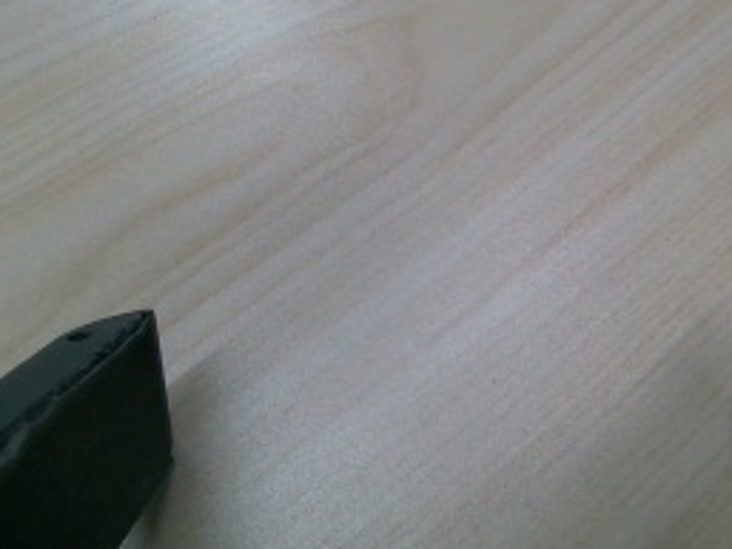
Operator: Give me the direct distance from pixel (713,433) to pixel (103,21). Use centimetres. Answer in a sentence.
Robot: It's about 15.5 cm.
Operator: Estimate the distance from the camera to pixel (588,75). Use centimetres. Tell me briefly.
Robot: Depth: 13.5 cm.
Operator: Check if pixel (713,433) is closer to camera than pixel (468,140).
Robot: yes
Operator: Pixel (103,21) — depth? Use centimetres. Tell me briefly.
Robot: Roughly 15.0 cm from the viewpoint.
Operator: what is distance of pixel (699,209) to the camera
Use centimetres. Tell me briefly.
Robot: 11.8 cm from the camera.
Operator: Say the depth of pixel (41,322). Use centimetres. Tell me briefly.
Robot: Roughly 11.4 cm from the viewpoint.
